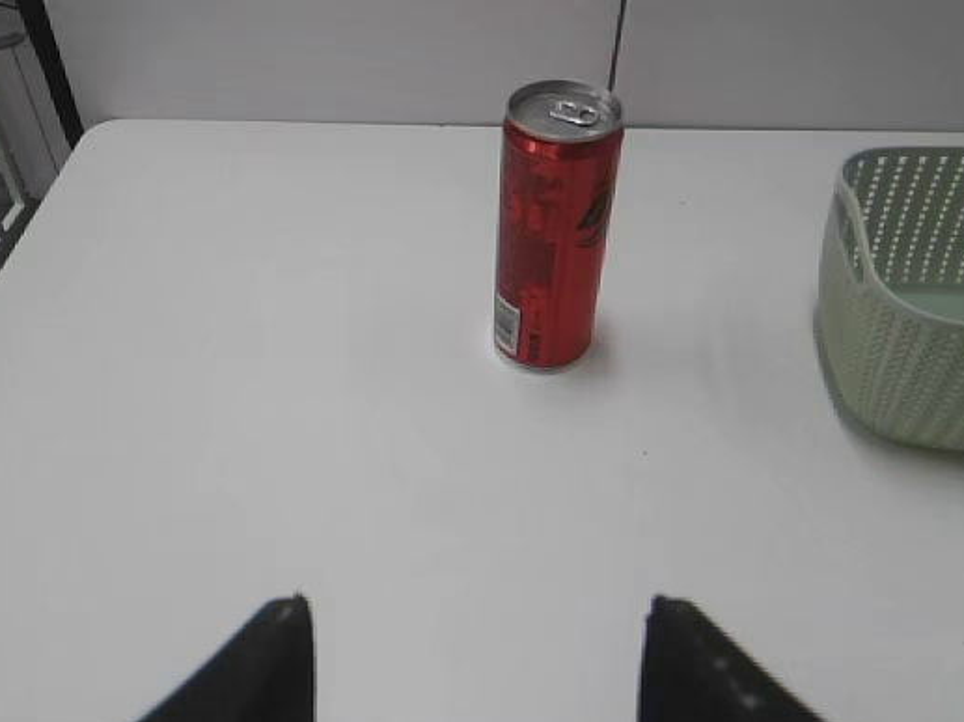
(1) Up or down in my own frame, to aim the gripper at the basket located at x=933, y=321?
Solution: down
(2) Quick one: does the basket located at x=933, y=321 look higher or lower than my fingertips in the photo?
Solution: higher
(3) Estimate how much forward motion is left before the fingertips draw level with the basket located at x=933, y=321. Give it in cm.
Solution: 30.5 cm
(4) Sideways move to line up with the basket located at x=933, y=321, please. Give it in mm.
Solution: right: 209 mm
